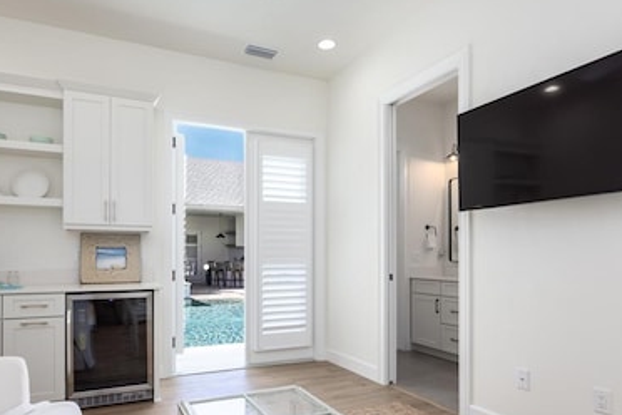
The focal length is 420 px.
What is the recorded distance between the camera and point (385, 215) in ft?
11.9

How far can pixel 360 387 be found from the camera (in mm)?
3323

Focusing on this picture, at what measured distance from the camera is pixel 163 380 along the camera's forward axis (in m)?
3.36

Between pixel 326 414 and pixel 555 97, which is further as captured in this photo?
pixel 555 97

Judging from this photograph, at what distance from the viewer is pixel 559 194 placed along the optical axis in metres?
2.21

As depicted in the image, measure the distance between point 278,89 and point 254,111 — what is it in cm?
36

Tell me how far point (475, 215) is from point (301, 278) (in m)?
1.93

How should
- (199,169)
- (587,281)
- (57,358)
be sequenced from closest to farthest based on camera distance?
(587,281) → (57,358) → (199,169)

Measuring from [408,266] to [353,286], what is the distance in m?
1.31

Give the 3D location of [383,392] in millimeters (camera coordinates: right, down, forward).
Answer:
(558, 1460, 3214)

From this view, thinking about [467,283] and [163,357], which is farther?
[163,357]

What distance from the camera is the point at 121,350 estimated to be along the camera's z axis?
2.87 m

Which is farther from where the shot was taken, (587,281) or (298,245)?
(298,245)

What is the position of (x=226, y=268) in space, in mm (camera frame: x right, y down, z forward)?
(-2620, 1907, 12476)

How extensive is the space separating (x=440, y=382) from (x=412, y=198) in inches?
85.1

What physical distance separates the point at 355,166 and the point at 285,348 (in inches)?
74.5

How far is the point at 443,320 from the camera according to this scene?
4348mm

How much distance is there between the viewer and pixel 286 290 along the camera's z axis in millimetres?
4125

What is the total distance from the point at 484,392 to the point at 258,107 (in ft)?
10.1

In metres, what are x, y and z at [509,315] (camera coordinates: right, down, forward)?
(1.15, 0.65, 2.54)

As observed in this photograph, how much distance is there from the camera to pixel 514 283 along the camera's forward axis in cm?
253

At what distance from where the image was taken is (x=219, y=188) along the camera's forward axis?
11.1 m

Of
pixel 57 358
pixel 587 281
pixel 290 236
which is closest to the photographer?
pixel 587 281
